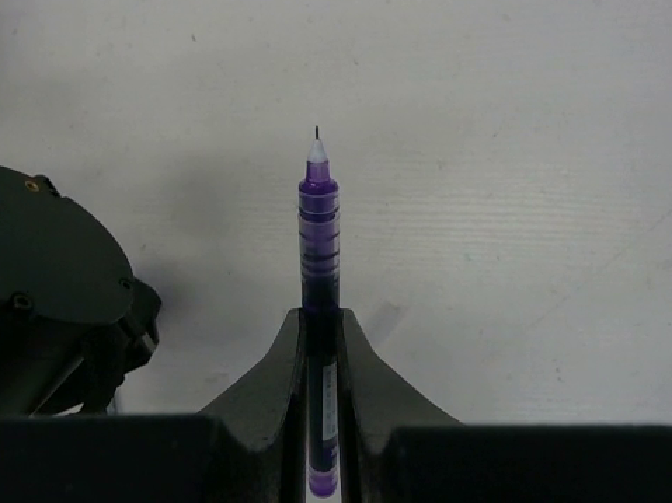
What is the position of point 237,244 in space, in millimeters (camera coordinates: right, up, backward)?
(-60, 4, -338)

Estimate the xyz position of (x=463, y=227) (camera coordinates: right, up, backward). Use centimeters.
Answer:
(7.3, 1.4, -31.5)

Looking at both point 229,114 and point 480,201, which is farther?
point 229,114

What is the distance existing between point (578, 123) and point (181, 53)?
0.805ft

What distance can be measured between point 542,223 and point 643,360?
0.295 feet

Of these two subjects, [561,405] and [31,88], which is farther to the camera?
[31,88]

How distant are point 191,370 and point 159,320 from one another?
38 mm

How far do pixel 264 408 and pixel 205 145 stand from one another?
0.28 metres

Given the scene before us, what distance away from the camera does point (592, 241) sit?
0.30m

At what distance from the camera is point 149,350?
259 mm

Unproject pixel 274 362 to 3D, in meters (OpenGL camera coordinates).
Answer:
(-0.012, -0.022, -0.110)

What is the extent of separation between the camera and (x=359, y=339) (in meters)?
0.13

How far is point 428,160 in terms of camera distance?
32.1 cm

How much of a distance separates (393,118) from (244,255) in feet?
0.40

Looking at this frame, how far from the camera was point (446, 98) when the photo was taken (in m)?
0.32

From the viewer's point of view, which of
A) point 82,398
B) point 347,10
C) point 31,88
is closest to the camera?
point 82,398

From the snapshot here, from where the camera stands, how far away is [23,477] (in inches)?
1.24

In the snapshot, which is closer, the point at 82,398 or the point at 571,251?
the point at 82,398

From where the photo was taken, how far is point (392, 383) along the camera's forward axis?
9.9 centimetres

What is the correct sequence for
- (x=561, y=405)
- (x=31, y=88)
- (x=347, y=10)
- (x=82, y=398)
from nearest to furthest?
(x=82, y=398)
(x=561, y=405)
(x=347, y=10)
(x=31, y=88)

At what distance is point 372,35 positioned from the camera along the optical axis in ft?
1.08

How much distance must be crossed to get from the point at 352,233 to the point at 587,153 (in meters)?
0.14

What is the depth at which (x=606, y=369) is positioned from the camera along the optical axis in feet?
0.98
